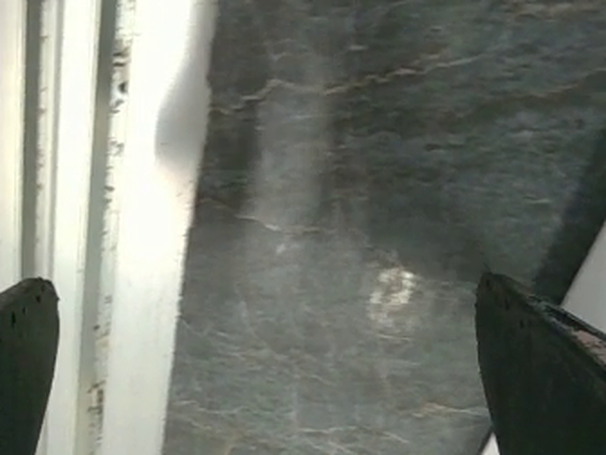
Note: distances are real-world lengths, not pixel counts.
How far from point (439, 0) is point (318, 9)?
2.2cm

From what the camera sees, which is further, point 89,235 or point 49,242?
point 49,242

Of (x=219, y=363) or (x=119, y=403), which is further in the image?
(x=119, y=403)

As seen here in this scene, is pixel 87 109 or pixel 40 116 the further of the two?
pixel 40 116

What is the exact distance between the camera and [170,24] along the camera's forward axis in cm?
16.2

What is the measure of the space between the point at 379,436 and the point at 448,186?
6.1 centimetres

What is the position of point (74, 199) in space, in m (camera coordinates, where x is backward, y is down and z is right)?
(-0.208, -0.008, -0.062)

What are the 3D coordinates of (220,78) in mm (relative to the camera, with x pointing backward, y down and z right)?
(-153, -30, -16)

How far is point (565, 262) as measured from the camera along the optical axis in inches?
5.83

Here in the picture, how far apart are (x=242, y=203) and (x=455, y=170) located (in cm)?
4.4

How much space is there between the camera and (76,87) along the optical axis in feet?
0.635

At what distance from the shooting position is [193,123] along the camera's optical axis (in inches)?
6.45

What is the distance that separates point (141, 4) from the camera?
0.170 metres

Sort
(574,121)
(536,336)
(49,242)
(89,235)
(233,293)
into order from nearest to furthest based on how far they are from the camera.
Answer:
(536,336) → (574,121) → (233,293) → (89,235) → (49,242)

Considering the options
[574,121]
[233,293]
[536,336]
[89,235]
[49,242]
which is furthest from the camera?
[49,242]

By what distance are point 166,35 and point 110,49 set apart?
2.2 centimetres

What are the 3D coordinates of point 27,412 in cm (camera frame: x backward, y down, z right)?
(-13.0, 3.1, -4.6)

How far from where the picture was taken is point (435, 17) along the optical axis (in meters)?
0.137

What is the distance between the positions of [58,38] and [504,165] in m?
0.119

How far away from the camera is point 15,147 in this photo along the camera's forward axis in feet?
0.760

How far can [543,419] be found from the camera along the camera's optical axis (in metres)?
0.114

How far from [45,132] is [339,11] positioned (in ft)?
0.362

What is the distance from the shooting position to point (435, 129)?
0.476ft
